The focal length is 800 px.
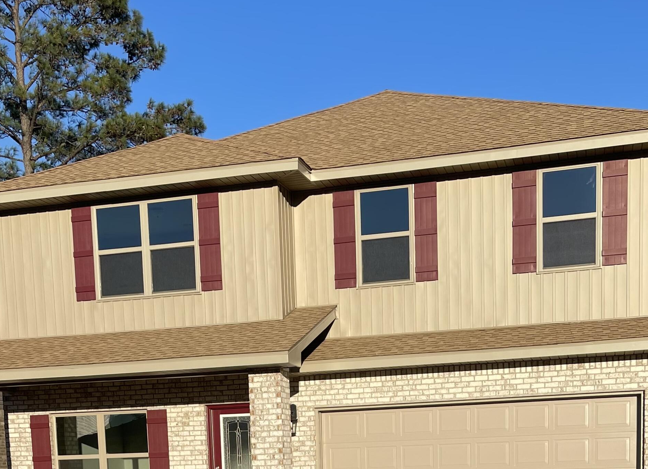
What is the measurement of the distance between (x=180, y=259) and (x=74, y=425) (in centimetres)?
333

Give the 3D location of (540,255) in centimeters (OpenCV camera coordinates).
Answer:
(321, 31, 1183)

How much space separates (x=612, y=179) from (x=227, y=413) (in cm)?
675

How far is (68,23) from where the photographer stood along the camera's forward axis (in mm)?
27484

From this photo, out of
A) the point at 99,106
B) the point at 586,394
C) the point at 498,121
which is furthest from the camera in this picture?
the point at 99,106

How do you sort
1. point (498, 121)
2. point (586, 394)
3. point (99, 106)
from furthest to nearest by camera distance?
point (99, 106)
point (498, 121)
point (586, 394)

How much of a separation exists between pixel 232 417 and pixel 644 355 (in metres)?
6.12

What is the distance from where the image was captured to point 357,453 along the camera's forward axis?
1195 centimetres

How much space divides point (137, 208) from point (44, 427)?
3.95 metres

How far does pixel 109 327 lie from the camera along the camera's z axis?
12.8 meters

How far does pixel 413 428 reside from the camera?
1177cm

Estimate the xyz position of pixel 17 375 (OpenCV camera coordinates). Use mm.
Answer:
(-4493, 2070, 11532)

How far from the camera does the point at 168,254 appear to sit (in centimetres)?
1260

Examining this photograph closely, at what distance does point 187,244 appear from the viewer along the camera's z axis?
12.5 meters

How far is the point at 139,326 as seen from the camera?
1266cm

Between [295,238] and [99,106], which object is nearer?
[295,238]

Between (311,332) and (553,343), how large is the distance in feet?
10.9

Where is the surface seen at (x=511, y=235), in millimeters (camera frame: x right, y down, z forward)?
(2794, 18, 11933)

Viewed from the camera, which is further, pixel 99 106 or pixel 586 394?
pixel 99 106

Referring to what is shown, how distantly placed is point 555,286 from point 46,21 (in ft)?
70.8

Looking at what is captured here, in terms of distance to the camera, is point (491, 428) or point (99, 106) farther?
point (99, 106)

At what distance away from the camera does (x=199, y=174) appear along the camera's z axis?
1195 cm

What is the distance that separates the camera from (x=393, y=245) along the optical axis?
12.4 meters
